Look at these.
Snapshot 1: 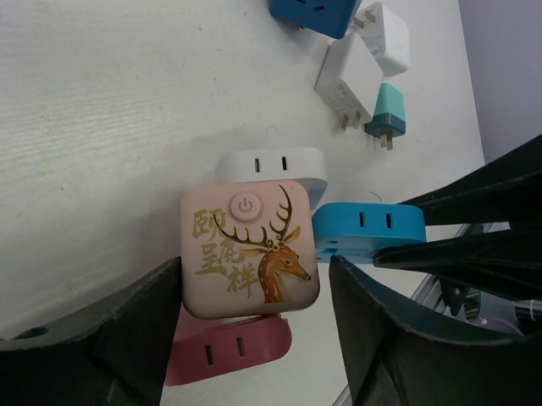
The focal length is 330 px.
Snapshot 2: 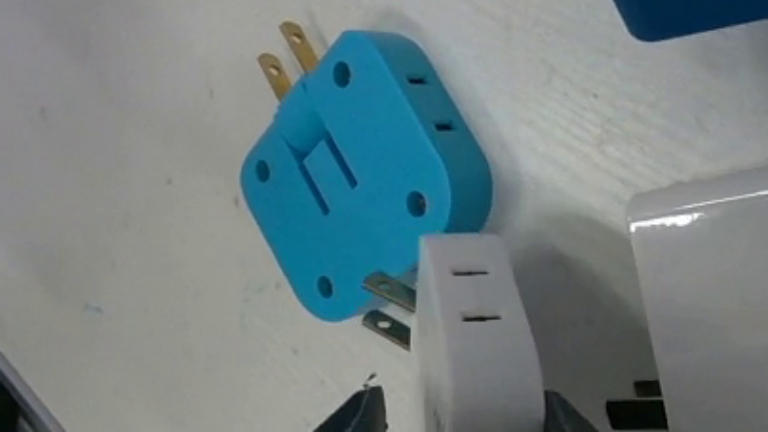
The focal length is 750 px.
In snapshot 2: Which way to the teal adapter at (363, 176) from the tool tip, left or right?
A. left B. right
A
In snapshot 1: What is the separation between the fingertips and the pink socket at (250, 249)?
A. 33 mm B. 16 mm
B
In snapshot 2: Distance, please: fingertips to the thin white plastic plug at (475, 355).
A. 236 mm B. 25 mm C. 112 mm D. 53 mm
B
